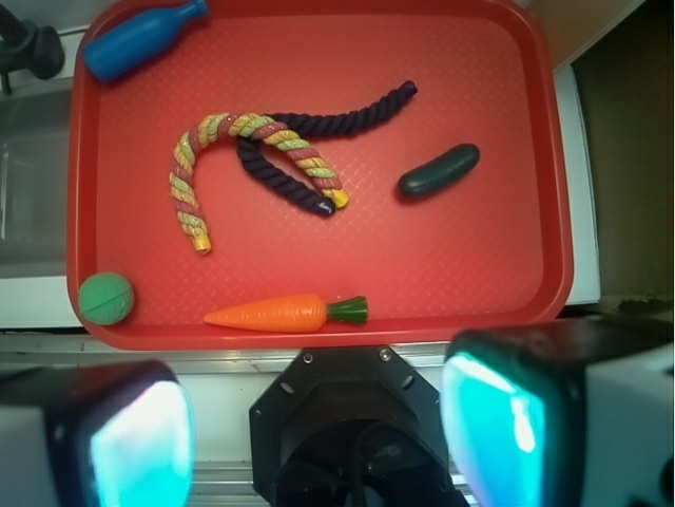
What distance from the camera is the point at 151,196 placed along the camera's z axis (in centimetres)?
28.1

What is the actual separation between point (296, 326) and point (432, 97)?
223 mm

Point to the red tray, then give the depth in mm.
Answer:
[564, 211], 275 mm

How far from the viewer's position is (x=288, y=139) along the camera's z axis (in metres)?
0.261

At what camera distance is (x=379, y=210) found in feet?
0.933

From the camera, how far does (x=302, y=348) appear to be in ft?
0.875

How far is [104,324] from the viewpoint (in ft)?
0.834

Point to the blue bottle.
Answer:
(138, 40)

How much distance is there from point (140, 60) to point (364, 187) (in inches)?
8.48

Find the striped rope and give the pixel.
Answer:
(193, 142)

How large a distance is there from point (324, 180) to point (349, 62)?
4.40 inches

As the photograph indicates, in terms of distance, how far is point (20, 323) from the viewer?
27.4cm

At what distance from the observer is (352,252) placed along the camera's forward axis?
0.924 feet

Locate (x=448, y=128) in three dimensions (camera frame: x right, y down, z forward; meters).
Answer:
(0.109, -0.110, 0.291)

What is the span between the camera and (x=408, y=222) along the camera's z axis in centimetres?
28.5

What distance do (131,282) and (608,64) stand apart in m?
0.431

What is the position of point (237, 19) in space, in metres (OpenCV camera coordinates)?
(-0.072, -0.209, 0.293)
